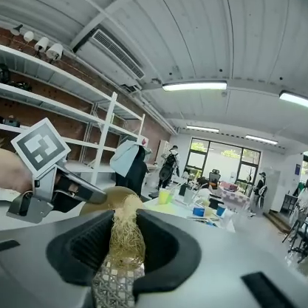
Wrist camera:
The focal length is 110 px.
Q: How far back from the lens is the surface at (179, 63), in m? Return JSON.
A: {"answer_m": 1.829}
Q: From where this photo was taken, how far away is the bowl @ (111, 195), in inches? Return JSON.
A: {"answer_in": 8.8}
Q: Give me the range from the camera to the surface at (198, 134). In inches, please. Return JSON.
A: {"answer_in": 210.0}
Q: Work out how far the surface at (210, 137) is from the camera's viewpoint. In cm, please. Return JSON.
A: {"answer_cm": 510.8}
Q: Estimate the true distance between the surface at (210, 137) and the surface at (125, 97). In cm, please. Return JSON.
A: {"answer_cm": 416.3}
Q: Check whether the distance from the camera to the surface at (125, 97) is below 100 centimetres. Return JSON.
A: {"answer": false}
